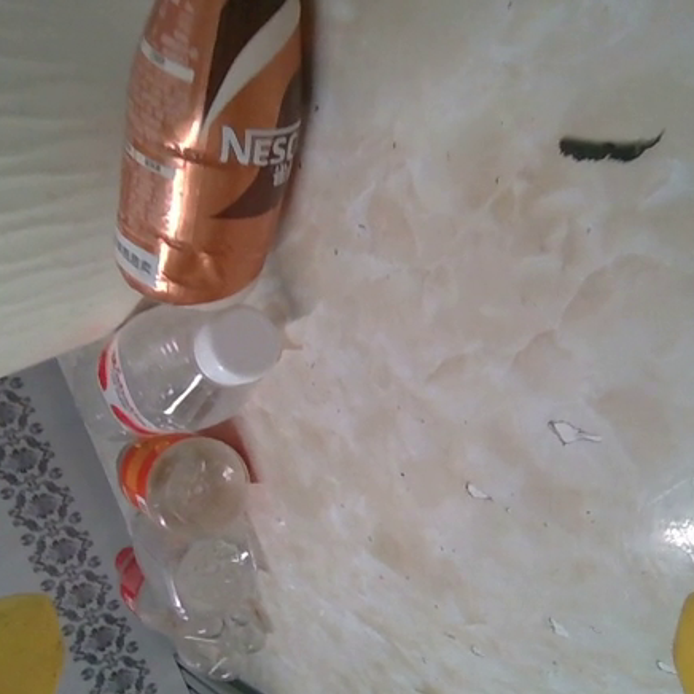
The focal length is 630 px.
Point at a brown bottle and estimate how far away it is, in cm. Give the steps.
Pixel: (214, 88)
Endpoints: (127, 143), (293, 157)
Apparent size = √((293 − 127)² + (157 − 143)²) = 167 px
True size ≈ 5.4 cm
Distance = focal length × true size / apparent size = 630 × 5.4 / 167 = 20.4 cm
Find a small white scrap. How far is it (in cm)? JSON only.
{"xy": [567, 433], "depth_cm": 18.4}
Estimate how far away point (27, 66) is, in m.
0.23
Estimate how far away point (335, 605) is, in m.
0.36
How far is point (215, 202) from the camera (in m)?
0.21
